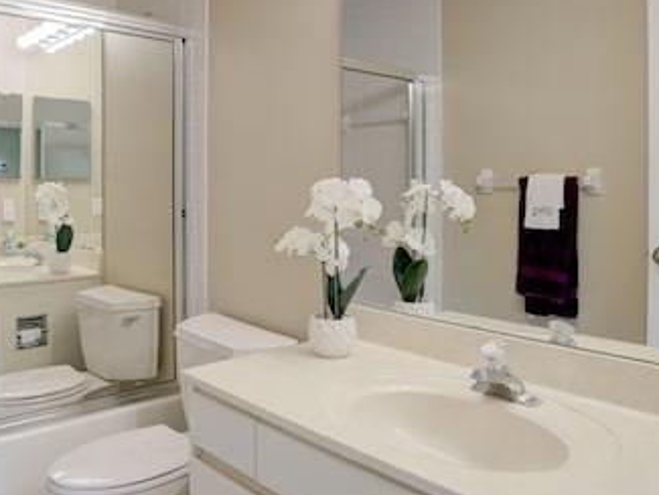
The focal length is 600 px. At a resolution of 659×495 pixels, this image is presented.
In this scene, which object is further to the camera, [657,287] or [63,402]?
[63,402]

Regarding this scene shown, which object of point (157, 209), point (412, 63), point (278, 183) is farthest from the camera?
point (157, 209)

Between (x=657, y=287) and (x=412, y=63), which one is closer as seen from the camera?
(x=657, y=287)

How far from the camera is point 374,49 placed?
1.75 m

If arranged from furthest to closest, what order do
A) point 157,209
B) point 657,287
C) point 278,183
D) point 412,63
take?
point 157,209 > point 278,183 > point 412,63 > point 657,287

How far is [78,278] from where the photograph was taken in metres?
2.50

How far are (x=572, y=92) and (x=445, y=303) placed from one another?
613mm

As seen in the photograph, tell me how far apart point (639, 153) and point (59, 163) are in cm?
213

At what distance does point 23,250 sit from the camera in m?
2.34

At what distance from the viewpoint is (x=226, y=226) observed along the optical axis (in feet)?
7.61

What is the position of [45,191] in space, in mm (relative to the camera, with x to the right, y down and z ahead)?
(-1225, -242, 2428)

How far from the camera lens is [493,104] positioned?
1532mm

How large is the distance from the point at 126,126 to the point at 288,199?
0.94 meters

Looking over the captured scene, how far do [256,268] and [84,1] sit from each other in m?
1.67

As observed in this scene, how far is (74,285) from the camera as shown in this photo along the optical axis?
2490mm

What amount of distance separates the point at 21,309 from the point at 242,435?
4.73 ft

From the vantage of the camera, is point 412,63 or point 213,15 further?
point 213,15

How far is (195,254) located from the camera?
2458 millimetres

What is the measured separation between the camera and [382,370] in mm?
1567

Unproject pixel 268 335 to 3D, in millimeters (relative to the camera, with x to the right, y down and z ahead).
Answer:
(-219, 296, 2070)

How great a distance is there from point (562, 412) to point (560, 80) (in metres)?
0.74

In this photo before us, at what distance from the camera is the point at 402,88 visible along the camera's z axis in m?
1.71

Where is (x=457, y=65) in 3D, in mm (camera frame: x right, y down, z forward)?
(332, -488, 1591)
